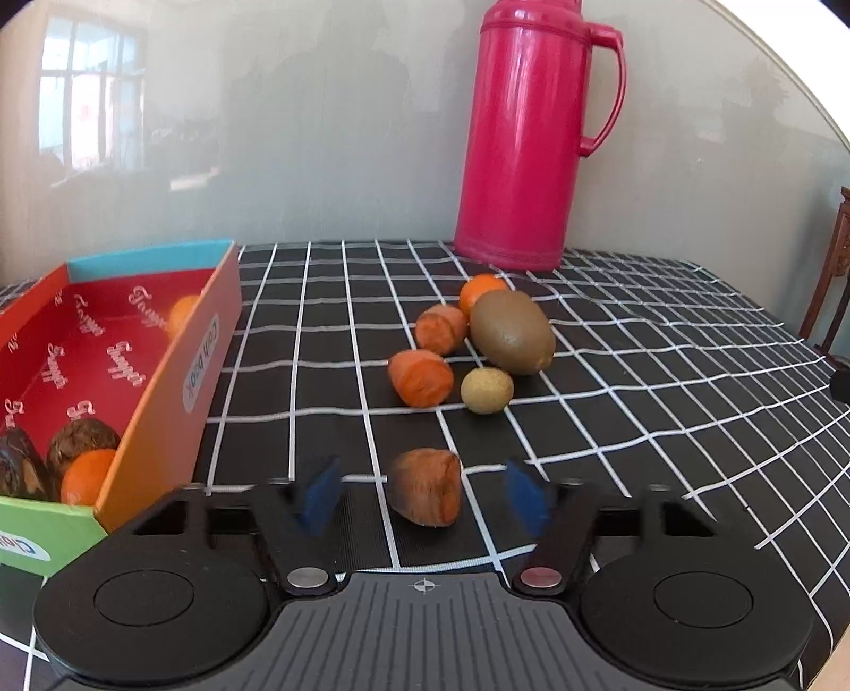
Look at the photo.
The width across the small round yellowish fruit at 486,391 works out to 3 cm.
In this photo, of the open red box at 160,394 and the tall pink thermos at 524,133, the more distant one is the tall pink thermos.
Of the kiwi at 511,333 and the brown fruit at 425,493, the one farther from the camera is the kiwi.
